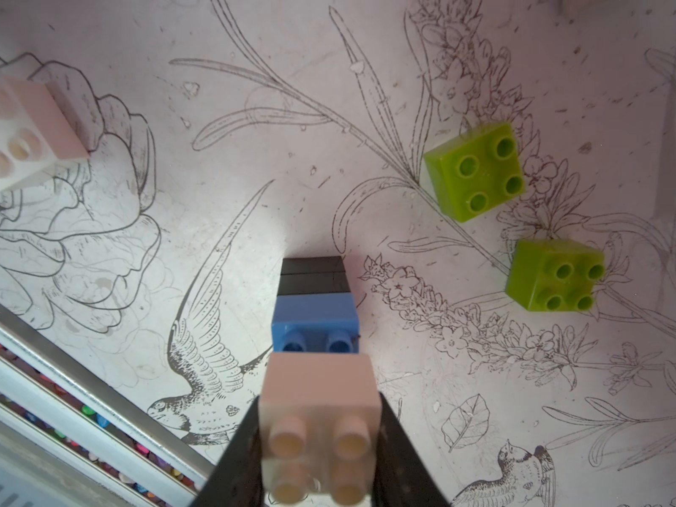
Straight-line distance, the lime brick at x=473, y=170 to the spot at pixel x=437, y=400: 14.4 centimetres.
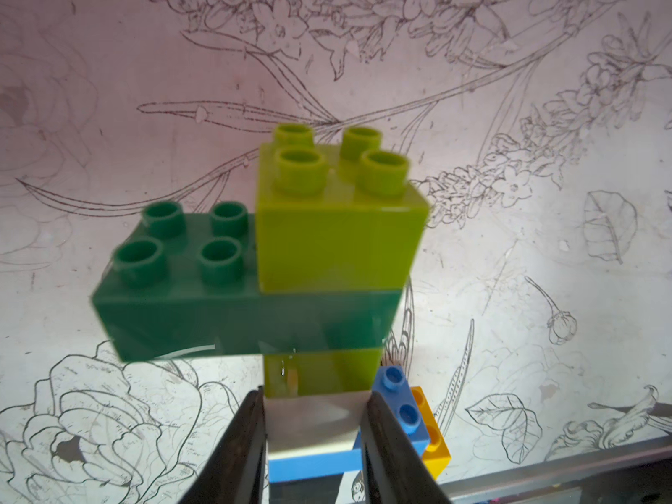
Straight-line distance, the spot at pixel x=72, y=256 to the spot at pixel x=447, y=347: 19.2 centimetres.
